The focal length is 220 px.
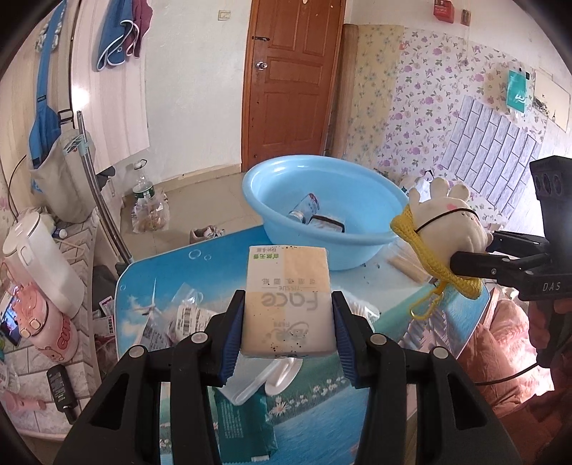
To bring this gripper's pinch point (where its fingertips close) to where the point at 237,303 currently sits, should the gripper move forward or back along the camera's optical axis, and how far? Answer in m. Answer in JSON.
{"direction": "back", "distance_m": 0.030}

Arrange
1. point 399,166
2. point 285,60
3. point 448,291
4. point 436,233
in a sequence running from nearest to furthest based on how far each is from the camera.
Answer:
point 436,233 → point 448,291 → point 285,60 → point 399,166

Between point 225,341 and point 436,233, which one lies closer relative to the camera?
point 225,341

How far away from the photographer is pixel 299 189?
392mm

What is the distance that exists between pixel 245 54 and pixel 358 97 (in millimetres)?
1044

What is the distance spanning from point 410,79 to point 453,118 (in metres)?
0.447

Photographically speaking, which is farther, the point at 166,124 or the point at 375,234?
the point at 166,124

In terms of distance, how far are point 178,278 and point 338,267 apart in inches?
8.71

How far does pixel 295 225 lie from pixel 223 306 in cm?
13.1

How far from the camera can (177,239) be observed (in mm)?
1087

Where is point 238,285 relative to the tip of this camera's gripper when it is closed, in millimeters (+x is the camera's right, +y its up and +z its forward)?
(-63, -25, 147)

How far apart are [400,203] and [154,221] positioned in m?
1.236

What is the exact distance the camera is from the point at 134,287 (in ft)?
0.824

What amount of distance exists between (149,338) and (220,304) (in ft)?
0.339

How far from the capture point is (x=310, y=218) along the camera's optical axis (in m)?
0.344

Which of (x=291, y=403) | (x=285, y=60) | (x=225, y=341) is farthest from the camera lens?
(x=285, y=60)

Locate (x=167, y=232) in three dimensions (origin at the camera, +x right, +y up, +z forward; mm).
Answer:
(-683, 40, 1122)

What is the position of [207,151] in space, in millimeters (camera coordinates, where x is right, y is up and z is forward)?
(-593, 654, 1469)

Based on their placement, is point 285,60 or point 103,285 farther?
point 285,60

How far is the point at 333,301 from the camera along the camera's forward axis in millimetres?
107

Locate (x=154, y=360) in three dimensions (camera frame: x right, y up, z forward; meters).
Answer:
(-0.050, -0.046, 0.063)

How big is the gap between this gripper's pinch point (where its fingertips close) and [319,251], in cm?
3.4

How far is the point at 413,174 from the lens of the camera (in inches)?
57.51

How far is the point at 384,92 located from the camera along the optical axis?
136.9cm

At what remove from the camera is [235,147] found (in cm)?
157.2

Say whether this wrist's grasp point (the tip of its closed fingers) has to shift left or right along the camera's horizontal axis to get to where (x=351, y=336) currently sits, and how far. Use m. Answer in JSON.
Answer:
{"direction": "right", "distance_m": 0.026}

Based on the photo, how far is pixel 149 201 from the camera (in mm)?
1198
